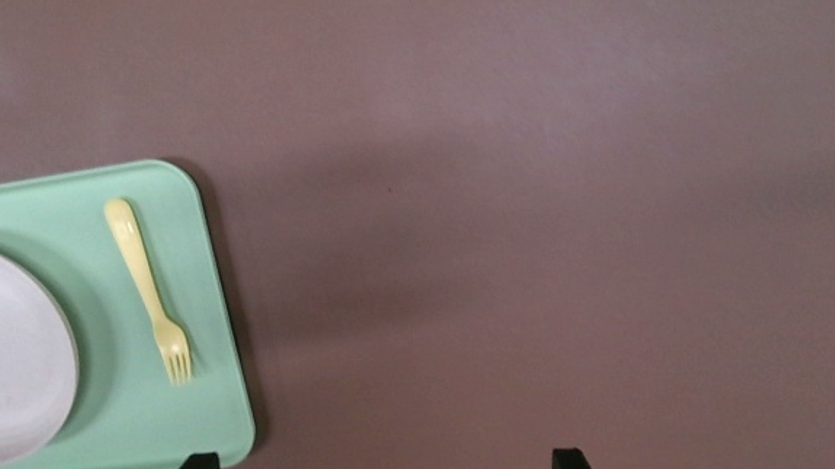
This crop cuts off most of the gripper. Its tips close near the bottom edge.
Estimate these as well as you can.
Prompt: how far ahead of the gripper tips is the tray @ 132,426 along its axis
[a] 49.5 cm [b] 19.9 cm [c] 31.4 cm
Response: c

Prompt: The fork @ 167,334: still ahead of the fingertips after they advance 20 cm in the direction they face?
[a] Yes [b] No
Response: a

Prompt: How much do the fingers need to go left or right to get in line with the tray @ 132,426?
[a] left by 24.2 cm [b] right by 24.2 cm
Response: a

Prompt: On which side, left or right, of the fingers is the fork @ 167,334?
[a] right [b] left
Response: b

